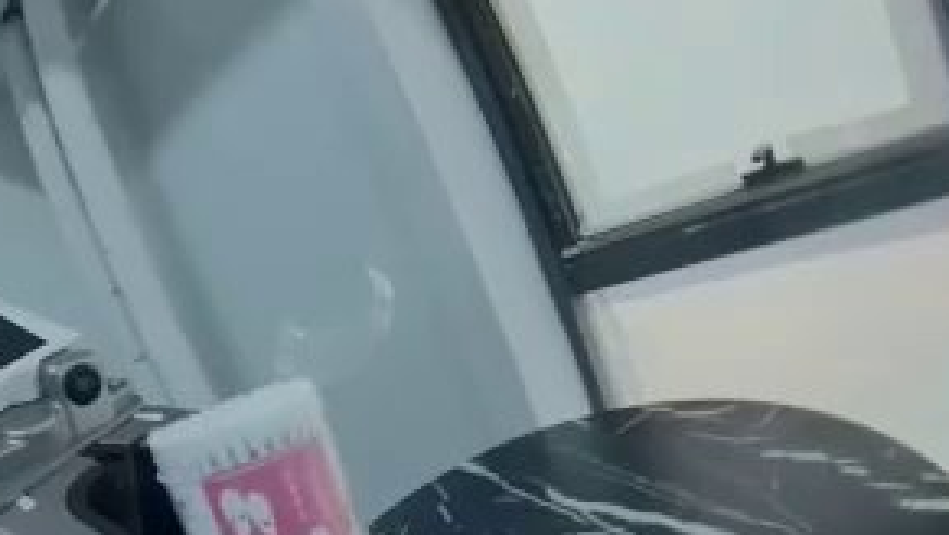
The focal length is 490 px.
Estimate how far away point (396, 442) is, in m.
0.980
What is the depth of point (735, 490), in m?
0.478
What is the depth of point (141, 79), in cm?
98.9
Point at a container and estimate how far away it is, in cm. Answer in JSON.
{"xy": [259, 477], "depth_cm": 12.0}
